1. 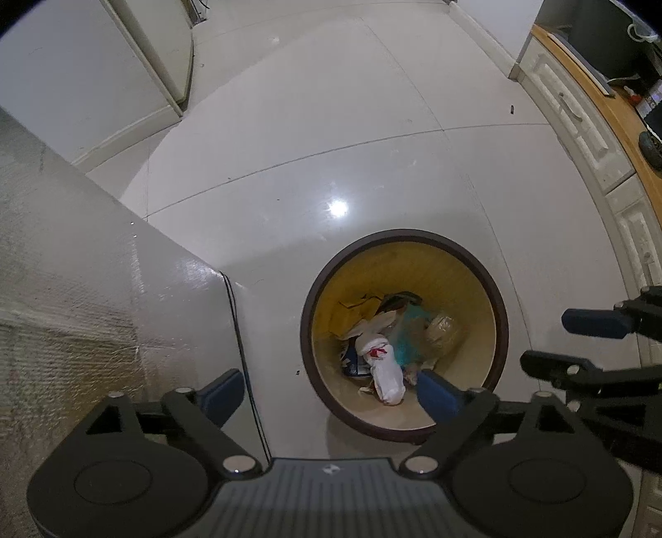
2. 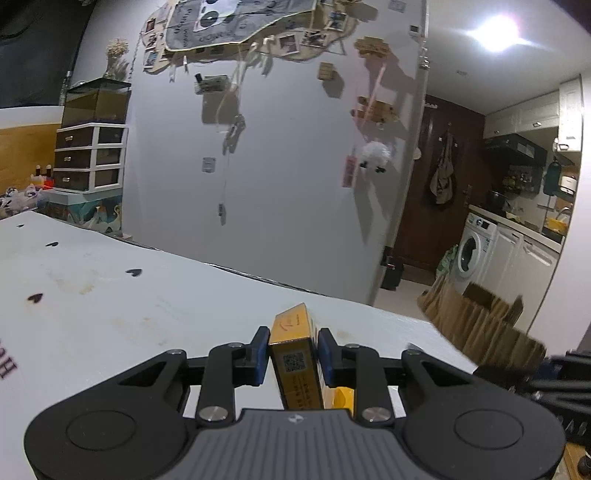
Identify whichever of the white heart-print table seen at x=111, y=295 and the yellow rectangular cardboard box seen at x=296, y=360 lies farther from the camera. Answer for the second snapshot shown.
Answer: The white heart-print table.
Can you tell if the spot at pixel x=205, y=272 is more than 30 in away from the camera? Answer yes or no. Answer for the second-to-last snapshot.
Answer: No.
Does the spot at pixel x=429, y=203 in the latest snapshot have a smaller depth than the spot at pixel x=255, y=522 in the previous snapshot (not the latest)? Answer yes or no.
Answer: No.
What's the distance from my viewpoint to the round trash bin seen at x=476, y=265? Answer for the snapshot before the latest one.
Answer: 13.5 in.
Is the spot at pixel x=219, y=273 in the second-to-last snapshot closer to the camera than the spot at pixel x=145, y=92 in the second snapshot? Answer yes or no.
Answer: Yes.
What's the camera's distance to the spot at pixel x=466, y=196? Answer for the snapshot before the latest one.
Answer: 24.9 in.
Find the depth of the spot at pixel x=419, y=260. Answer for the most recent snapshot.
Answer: 113.5 in.
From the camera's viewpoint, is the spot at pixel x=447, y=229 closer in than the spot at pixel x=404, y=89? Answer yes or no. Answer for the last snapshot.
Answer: No.
